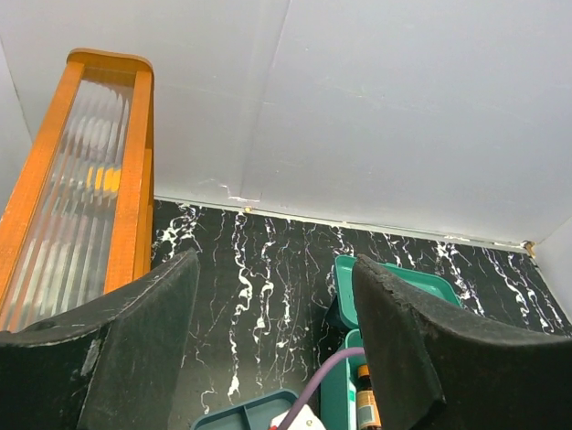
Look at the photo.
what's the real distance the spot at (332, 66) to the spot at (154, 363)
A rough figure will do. 59 centimetres
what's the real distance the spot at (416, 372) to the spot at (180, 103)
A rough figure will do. 63 centimetres
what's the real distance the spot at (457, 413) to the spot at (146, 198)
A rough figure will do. 51 centimetres
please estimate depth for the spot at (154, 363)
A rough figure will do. 10 centimetres
